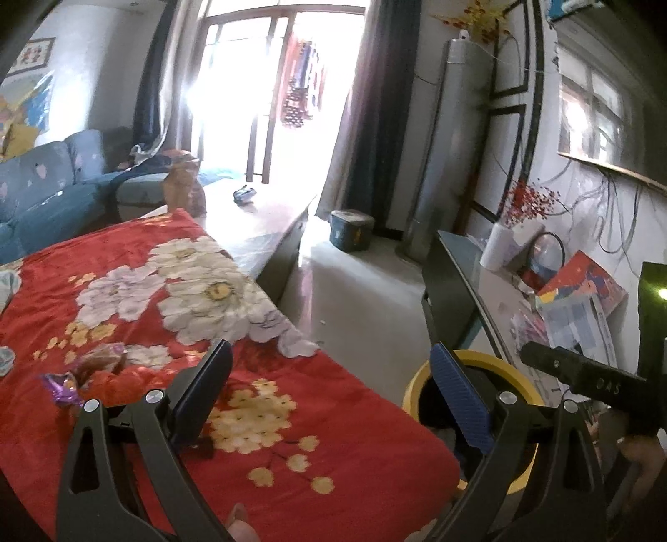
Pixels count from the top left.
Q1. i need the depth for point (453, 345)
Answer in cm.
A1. around 83.8cm

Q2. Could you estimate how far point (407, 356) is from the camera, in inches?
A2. around 42.1in

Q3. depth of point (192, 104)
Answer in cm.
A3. around 195.1cm

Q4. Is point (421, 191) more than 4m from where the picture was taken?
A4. no

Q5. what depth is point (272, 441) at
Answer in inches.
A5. around 7.1in

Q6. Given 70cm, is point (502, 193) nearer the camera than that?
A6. no

